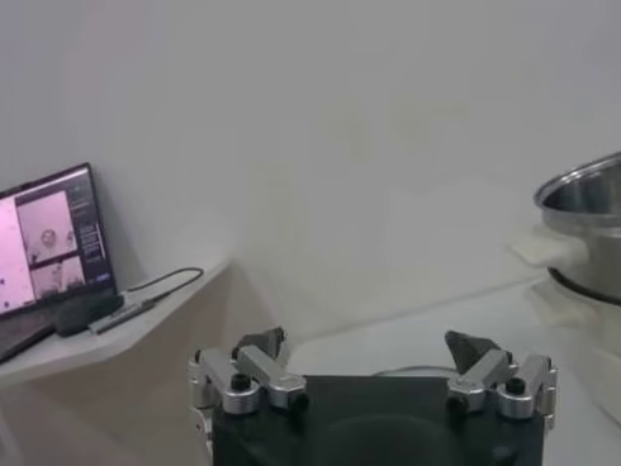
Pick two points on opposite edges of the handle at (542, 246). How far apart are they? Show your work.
Real span ≈ 6.6 cm
Opposite edges: (510, 246), (586, 246)
Span in the image = 586 − 510 = 76 px
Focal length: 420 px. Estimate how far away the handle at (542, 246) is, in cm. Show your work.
Distance = focal length × real span / span in the image = 420 × 6.6 / 76 = 36.5 cm
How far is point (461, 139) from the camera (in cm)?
73.1
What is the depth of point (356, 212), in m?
0.785
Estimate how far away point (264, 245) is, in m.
0.826
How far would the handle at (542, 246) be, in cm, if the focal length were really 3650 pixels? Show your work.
Distance = focal length × real span / span in the image = 3650 × 6.6 / 76 = 317.0 cm
